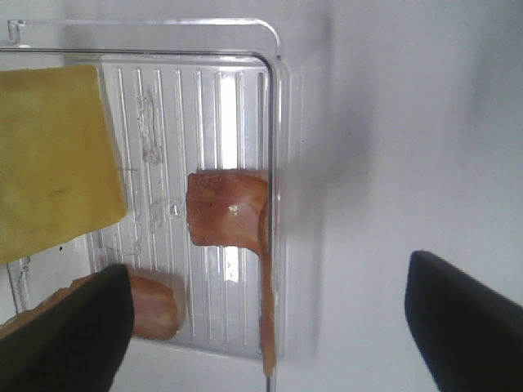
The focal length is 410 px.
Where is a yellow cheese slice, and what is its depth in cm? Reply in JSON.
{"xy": [60, 185], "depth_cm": 20.6}
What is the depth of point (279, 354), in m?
0.251
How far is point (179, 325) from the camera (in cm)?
24.8
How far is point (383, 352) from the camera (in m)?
0.234
